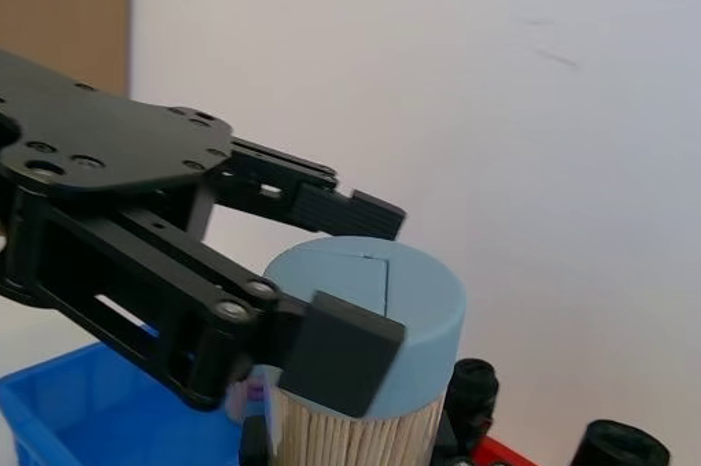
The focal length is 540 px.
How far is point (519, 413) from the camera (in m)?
0.517
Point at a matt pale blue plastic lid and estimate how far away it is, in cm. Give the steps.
Pixel: (394, 280)
Endpoints: (333, 237), (443, 391)
Apparent size = sqrt((443 - 333)**2 + (391 - 237)**2) = 189 px
Real size ~ 4.4 cm
Distance = focal length * real size / apparent size = 540 * 4.4 / 189 = 12.6 cm
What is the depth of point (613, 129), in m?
0.409
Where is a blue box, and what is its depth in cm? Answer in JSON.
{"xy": [110, 444], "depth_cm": 44.1}
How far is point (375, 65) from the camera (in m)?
0.525
